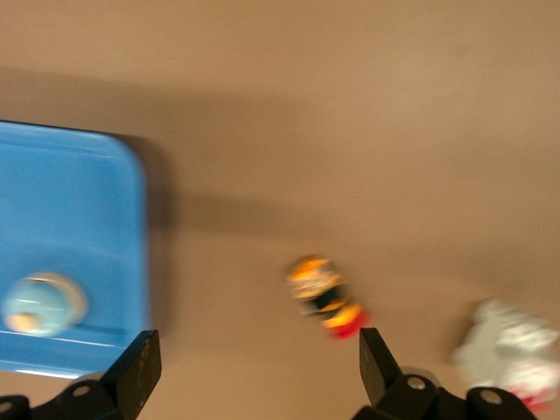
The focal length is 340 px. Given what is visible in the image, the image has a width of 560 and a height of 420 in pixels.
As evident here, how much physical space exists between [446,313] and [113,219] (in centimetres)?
34.4

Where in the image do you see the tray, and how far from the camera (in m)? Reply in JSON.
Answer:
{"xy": [79, 210], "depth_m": 0.326}

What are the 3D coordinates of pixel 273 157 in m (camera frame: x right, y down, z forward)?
(-0.008, -0.047, 0.301)

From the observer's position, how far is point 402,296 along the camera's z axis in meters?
0.337

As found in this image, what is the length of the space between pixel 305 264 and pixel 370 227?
0.069 metres

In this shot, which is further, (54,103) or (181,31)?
(54,103)

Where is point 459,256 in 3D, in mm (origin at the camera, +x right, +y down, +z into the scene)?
(169, 43, 320)

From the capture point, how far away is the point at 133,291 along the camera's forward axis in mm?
324

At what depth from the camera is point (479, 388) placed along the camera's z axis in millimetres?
100

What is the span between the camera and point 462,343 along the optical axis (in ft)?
1.149

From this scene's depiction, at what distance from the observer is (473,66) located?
0.267m

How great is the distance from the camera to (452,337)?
348 mm

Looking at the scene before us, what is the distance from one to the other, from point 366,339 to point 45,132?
0.947ft

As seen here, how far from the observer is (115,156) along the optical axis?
10.92 inches

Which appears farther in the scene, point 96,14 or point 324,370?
point 324,370

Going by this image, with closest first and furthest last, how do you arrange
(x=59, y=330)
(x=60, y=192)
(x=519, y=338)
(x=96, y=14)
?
(x=96, y=14) → (x=519, y=338) → (x=60, y=192) → (x=59, y=330)

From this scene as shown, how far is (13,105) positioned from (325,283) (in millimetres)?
322

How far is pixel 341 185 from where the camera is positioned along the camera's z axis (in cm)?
30.5
